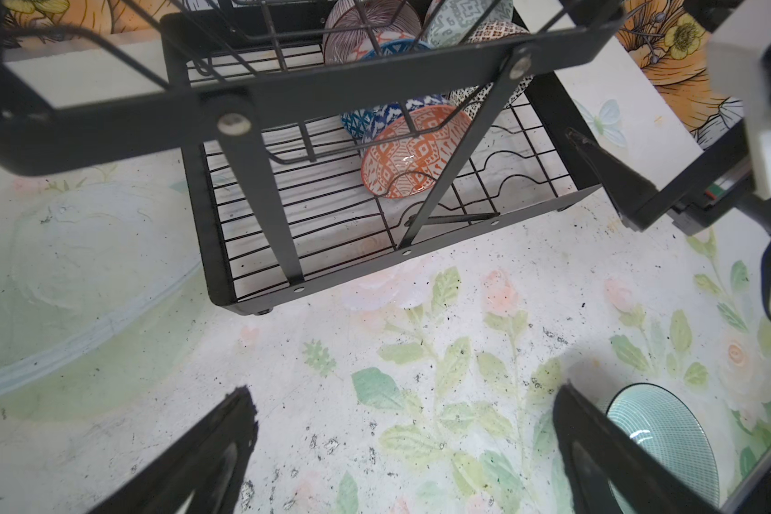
How far should the end effector advance along its axis to be level with the dish rack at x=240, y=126 in mm? Leave out the unit.
Answer:
31
Is the pale teal bowl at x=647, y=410 further left than the gripper is?
Answer:
no
Which horizontal and vertical shift centers the end effector on the dish rack in mm? Leave out the unit. Use signs: + is right and down.
Answer:
[-47, -74]
In the robot's wrist image, does the tool tip move up or down to aim at the pale teal bowl?
Answer:
down
What is the distance between the camera and the pale teal bowl in mm? Leave out the unit.
Answer:
295
